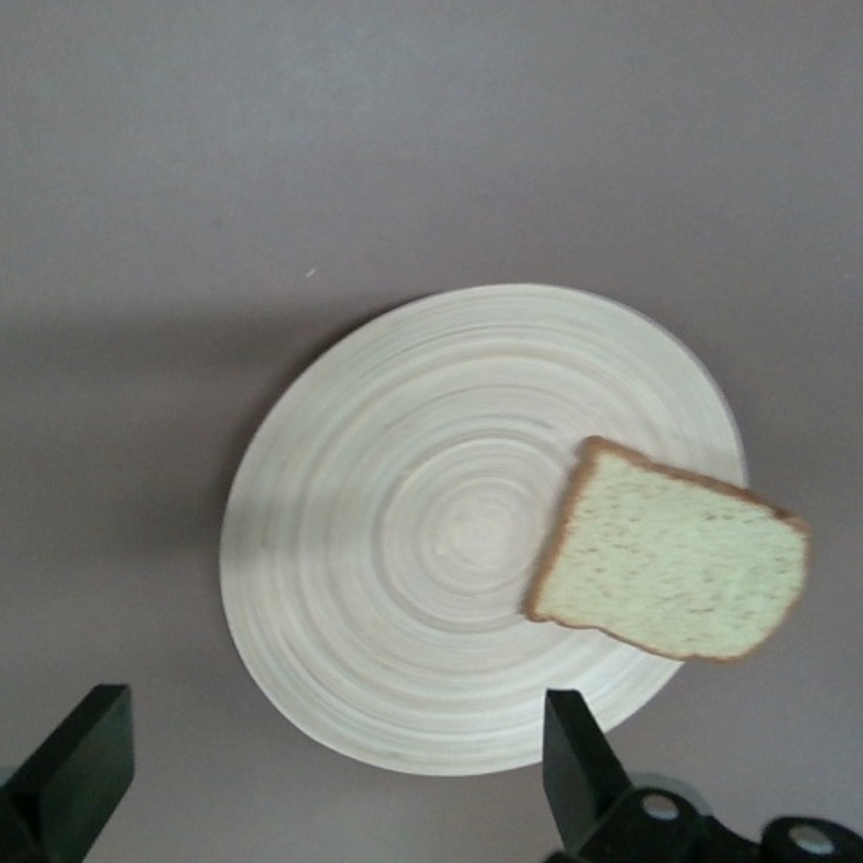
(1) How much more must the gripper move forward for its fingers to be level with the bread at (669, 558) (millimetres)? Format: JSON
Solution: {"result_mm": 230}
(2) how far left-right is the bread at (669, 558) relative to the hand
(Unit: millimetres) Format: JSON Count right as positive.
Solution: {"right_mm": 172}
